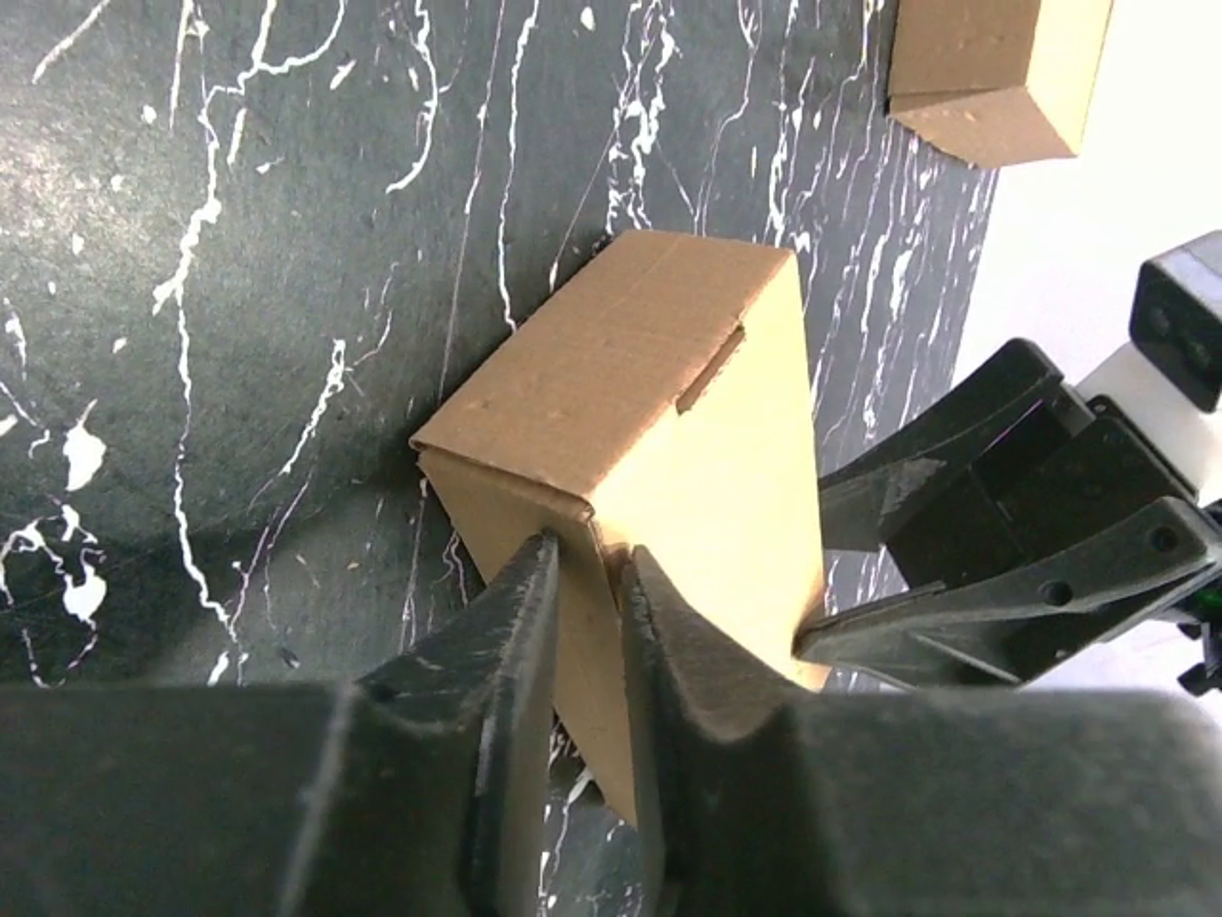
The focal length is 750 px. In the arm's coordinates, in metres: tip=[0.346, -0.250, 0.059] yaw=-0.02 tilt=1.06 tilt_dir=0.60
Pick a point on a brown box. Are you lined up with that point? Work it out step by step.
Brown box: pixel (991, 77)
Where the gripper would land if lowered vertically: (496, 529)
Gap right in the image ≈ 0.296 m
Gap up in the image ≈ 0.120 m
Image right, in the arm's axes = (cos(yaw), sin(yaw)) = (cos(-0.02), sin(-0.02)) = (1.000, -0.020)
Image up, in the arm's axes = (-sin(yaw), cos(yaw)) = (0.020, 1.000)
Move = gap right * image right + gap up * image up = 0.296 * (1.000, -0.020) + 0.120 * (0.020, 1.000) = (0.298, 0.114) m
Goal = tip + move = (0.346, -0.250) + (0.298, 0.114) = (0.644, -0.136) m
Distance to move = sqrt(0.298^2 + 0.114^2) = 0.319 m
Lined up (within 0.02 m)? 0.319 >= 0.02, so no
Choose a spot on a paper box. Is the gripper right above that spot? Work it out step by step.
Paper box: pixel (650, 383)
Where the gripper would land if lowered vertically: (496, 529)
Gap right in the image ≈ 0.020 m
Gap up in the image ≈ 0.031 m
Image right, in the arm's axes = (cos(yaw), sin(yaw)) = (cos(-0.02), sin(-0.02)) = (1.000, -0.020)
Image up, in the arm's axes = (-sin(yaw), cos(yaw)) = (0.020, 1.000)
Move = gap right * image right + gap up * image up = 0.020 * (1.000, -0.020) + 0.031 * (0.020, 1.000) = (0.021, 0.031) m
Goal = tip + move = (0.346, -0.250) + (0.021, 0.031) = (0.367, -0.219) m
Distance to move = sqrt(0.021^2 + 0.031^2) = 0.037 m
Lined up (within 0.02 m)? 0.037 >= 0.02, so no
